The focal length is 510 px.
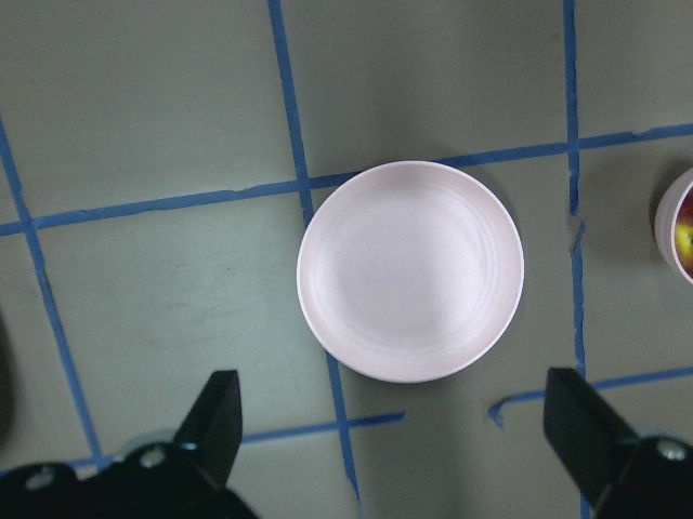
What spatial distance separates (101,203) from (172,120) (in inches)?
3.72

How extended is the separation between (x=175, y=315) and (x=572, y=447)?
394mm

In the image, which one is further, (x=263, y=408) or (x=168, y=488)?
(x=263, y=408)

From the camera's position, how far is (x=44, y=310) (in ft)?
1.468

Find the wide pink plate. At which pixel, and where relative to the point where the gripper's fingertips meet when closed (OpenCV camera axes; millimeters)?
(410, 271), offset (39, -26, 297)

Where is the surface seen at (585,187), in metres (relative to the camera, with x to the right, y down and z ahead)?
(0.206, -0.063, 0.453)

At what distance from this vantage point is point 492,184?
0.447 m

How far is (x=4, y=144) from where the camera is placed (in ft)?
1.359

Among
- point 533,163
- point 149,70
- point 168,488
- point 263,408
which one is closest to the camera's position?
point 168,488

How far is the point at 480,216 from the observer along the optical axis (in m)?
0.439

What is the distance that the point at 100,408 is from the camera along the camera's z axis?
0.472 meters

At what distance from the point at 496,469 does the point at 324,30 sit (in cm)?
44.6

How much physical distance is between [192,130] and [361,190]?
149 millimetres

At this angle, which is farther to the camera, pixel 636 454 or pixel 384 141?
pixel 384 141

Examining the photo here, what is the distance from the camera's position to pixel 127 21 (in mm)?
400

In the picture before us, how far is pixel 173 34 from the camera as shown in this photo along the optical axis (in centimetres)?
40.4

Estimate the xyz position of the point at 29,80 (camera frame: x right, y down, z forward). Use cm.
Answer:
(-26.2, -14.3, 40.5)

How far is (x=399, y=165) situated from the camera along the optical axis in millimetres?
412
